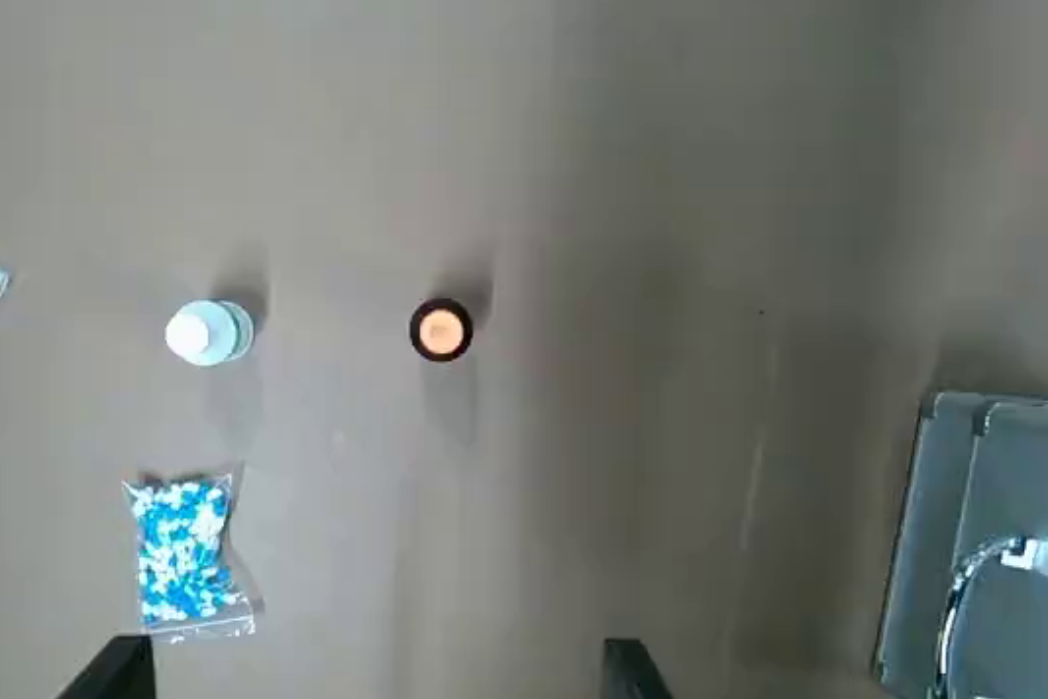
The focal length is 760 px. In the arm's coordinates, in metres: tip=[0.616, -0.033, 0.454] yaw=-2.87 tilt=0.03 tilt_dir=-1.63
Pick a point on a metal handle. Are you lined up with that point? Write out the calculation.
Metal handle: at (1015, 550)
Where the gripper would land: (416, 413)
Offset right in the image ≈ 0.339 m
Offset up in the image ≈ -0.059 m
Image right, in the arm's axes = (cos(yaw), sin(yaw)) = (cos(-2.87), sin(-2.87)) = (-0.963, -0.268)
Image up, in the arm's axes = (-sin(yaw), cos(yaw)) = (0.268, -0.963)
Move = offset right × image right + offset up × image up = 0.339 × (-0.963, -0.268) + (-0.059) × (0.268, -0.963) = (-0.342, -0.034) m
Target = tip + move = (0.616, -0.033) + (-0.342, -0.034) = (0.274, -0.067) m
Distance to move = √((-0.342)² + (-0.034)²) = 0.344 m
Lined up (within 0.02 m)? 0.344 ≥ 0.02, so no
